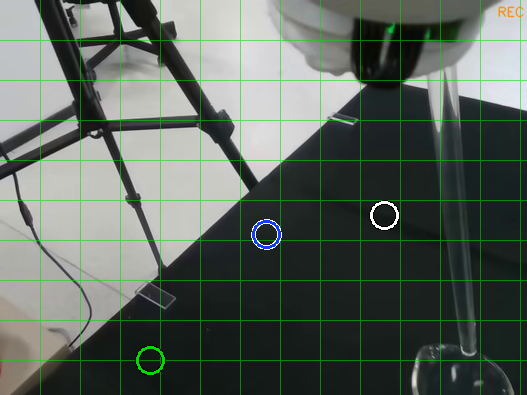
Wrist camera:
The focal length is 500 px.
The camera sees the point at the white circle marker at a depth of 25.0 inches.
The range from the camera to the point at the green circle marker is 19.7 inches.
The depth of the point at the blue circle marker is 24.6 inches.
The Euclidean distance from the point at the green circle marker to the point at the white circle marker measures 12.8 inches.
